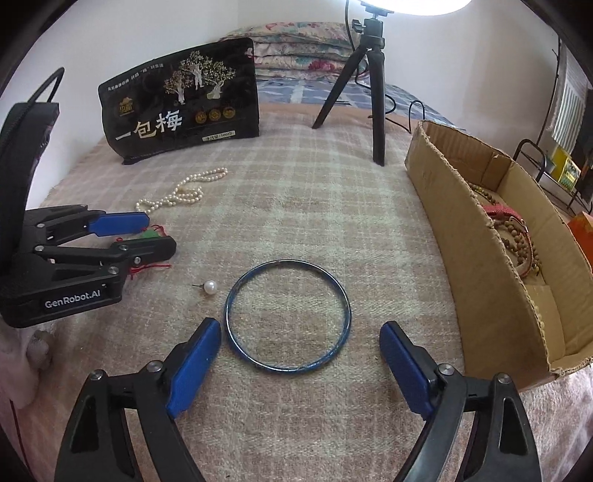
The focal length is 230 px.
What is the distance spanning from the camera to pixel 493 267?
0.085 meters

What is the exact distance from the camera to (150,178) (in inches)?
8.68

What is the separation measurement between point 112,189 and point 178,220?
156 millimetres

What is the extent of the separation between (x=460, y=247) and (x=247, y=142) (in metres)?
0.272

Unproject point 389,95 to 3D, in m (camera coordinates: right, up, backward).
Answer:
(0.383, 0.681, -0.725)

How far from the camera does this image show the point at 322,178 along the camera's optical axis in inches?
8.41

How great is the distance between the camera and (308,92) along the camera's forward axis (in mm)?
590

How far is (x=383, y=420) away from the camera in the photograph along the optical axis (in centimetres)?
8.8

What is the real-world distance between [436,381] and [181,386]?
91 millimetres

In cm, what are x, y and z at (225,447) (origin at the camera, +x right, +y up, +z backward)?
(-3.5, -9.3, -7.8)

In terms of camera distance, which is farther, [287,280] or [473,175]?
[473,175]

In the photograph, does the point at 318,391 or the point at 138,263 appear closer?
the point at 318,391

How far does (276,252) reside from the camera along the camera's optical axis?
0.154 meters

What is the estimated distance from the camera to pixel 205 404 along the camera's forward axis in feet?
0.300

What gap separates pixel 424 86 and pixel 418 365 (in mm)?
1791

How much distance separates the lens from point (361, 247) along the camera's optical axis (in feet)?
0.521

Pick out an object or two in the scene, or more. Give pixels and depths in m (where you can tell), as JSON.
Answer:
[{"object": "pearl stud earring", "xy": [209, 288], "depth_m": 0.129}, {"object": "cardboard box", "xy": [481, 258], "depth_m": 0.096}, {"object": "dark blue bangle", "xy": [287, 315]}]
